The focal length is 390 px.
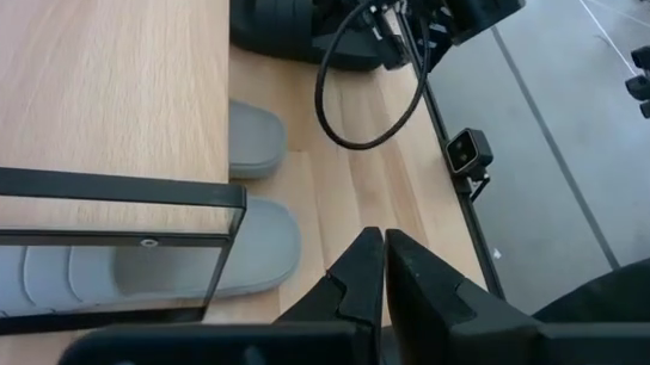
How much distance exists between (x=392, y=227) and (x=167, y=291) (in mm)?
222

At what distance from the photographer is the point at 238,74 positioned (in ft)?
1.403

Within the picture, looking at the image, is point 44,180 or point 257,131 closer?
point 44,180

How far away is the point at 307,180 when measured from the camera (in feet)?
1.305

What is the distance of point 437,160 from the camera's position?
48.8cm

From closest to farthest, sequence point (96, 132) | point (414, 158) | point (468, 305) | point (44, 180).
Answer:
point (468, 305), point (44, 180), point (96, 132), point (414, 158)

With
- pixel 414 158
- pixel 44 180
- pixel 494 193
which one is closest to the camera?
pixel 44 180

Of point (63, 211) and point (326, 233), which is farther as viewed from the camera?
point (326, 233)

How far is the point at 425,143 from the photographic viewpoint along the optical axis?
49.3 centimetres

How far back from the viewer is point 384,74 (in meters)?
0.522

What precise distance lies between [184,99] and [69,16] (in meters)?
0.078

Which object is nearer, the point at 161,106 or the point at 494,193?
the point at 161,106

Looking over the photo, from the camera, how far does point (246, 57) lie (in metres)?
0.445

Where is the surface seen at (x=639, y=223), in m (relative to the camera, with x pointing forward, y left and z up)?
(2.111, -1.822, -0.239)

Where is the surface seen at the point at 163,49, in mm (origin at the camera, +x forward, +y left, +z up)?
(233, 95, 79)

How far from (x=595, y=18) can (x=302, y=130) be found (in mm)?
3921

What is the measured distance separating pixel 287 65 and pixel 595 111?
9.388 feet

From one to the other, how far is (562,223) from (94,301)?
85.58 inches

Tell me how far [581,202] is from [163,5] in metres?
2.382

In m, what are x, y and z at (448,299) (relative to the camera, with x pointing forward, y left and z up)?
(0.064, -0.021, -0.020)

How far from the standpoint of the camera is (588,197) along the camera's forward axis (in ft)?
6.751

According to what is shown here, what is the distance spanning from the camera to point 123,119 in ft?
0.657

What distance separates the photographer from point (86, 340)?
0.037 m
